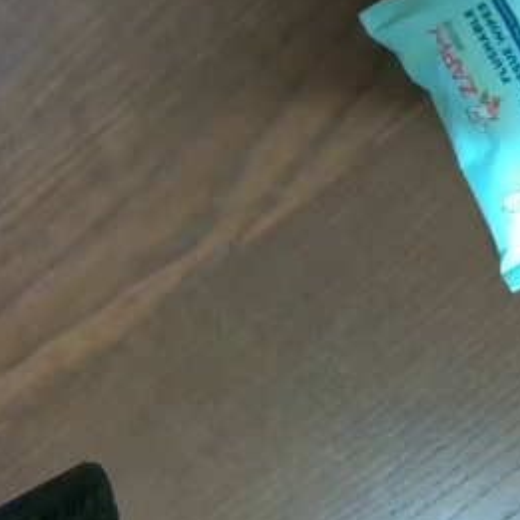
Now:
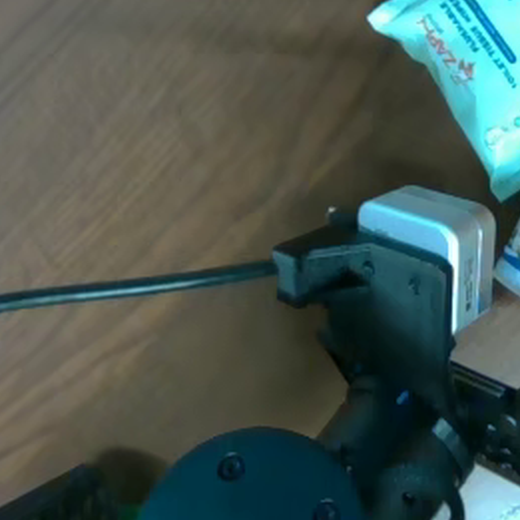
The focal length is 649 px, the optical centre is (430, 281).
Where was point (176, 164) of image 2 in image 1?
[64, 187]
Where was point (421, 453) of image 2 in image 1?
moved
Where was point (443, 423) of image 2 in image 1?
out of view
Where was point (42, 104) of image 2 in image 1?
out of view
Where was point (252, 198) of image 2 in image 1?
[167, 246]
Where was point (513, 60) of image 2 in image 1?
out of view
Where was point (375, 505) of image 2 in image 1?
out of view
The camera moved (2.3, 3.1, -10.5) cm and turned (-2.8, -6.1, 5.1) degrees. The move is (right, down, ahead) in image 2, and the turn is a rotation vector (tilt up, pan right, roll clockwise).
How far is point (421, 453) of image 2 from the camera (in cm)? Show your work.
In image 1: it moved, so can't triangulate
Depth ≈ 23.6 cm
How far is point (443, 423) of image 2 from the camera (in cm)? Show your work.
In image 1: out of view, so can't triangulate
Depth ≈ 24.4 cm
